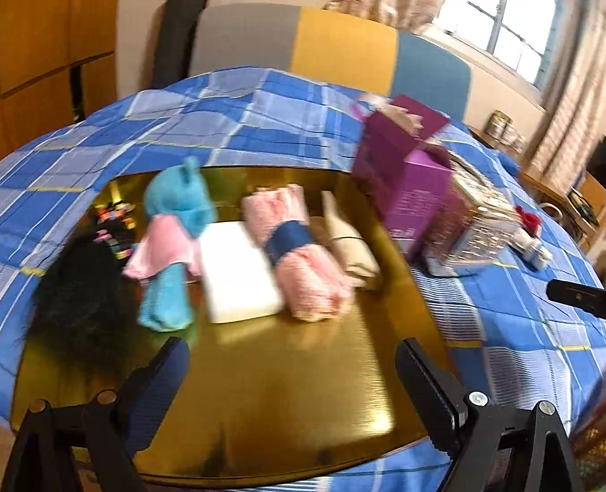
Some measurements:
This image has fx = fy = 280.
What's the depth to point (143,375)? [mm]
73
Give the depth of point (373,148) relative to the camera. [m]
0.260
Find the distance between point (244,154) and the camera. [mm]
416
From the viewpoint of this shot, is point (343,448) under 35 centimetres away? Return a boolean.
true
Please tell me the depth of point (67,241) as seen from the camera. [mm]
165
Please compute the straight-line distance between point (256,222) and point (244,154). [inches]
8.9
